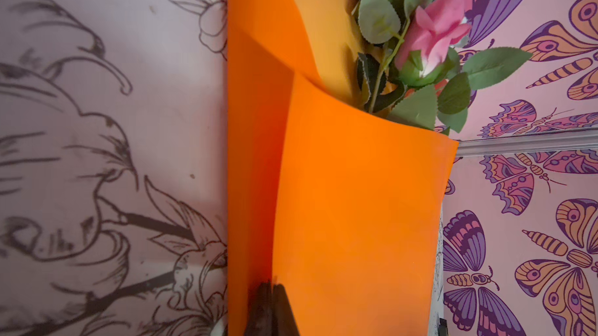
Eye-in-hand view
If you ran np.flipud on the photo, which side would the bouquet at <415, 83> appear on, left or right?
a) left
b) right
b) right
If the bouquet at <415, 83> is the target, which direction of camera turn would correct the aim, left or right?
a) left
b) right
b) right
